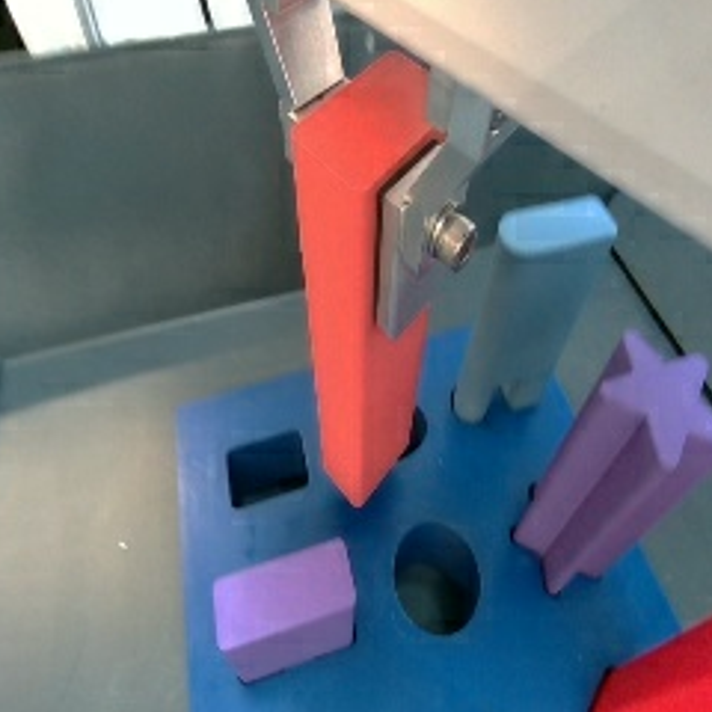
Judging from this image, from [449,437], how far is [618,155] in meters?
0.208

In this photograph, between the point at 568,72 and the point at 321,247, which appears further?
the point at 321,247

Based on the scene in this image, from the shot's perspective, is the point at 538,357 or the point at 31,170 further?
the point at 31,170

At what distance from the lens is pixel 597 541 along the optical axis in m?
0.190

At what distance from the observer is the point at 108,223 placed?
315mm

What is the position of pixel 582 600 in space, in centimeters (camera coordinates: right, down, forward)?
(11.1, 9.0, 22.9)

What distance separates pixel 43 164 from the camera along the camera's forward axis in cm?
28.7

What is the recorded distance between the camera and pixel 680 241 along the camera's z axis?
1.198 feet

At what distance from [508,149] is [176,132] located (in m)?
0.253

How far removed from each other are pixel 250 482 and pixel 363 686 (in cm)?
11.5

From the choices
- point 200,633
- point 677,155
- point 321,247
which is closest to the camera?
point 677,155

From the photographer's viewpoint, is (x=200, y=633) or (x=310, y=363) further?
(x=310, y=363)

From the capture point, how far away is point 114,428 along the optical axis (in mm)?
316

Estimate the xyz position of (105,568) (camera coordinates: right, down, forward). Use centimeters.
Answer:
(-15.2, 9.6, 27.3)

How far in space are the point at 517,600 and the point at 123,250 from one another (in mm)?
303

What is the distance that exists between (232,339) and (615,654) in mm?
282

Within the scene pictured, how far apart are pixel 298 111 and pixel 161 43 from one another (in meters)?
0.207

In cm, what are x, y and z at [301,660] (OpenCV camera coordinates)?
(-2.5, 10.3, 20.6)

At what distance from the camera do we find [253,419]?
0.268 meters

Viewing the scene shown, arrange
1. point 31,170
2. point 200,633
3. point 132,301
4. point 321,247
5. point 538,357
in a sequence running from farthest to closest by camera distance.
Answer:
point 132,301 → point 31,170 → point 538,357 → point 200,633 → point 321,247

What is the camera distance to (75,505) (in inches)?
11.41

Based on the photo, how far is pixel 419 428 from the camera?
0.284 metres

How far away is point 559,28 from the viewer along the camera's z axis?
68 mm
